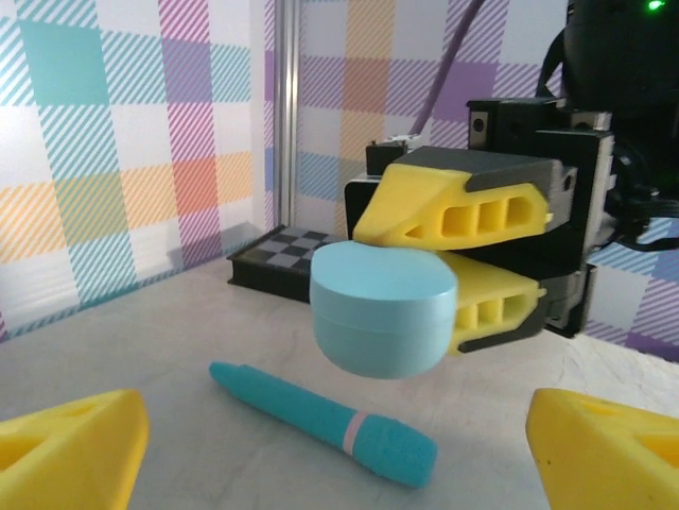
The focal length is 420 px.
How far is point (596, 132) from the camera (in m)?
0.149
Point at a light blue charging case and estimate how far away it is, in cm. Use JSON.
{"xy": [383, 302], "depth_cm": 9.9}
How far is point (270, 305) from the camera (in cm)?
59.0
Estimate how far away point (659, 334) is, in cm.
58.9
